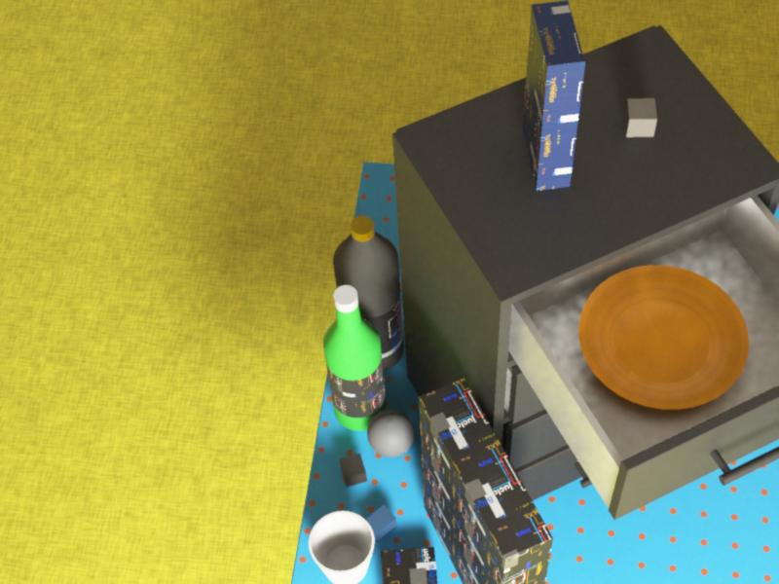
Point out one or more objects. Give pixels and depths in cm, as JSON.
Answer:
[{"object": "block", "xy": [381, 522], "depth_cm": 172.4}, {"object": "bottle", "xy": [373, 283], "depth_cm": 168.2}]

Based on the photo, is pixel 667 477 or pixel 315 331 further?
pixel 315 331

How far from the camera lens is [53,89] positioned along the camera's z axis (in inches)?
119.75

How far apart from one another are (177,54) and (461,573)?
1.802 metres

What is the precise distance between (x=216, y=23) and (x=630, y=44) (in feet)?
6.065

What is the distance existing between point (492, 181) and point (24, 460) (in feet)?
4.854

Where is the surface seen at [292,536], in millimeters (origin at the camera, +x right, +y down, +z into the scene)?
(-182, 461, 2400)

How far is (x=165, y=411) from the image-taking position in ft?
8.387

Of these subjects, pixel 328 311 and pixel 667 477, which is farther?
pixel 328 311

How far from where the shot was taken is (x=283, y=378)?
8.486 feet

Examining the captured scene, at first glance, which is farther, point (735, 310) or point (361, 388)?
point (361, 388)

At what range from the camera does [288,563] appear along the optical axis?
7.782 ft

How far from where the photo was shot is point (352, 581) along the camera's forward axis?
1685 mm

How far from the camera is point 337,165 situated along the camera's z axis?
113.35 inches

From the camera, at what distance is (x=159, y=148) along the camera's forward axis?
2928mm

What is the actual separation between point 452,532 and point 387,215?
59.9 centimetres

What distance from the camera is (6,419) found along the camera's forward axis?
2.562 m

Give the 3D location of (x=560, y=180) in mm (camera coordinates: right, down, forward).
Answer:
(181, -118, 1349)
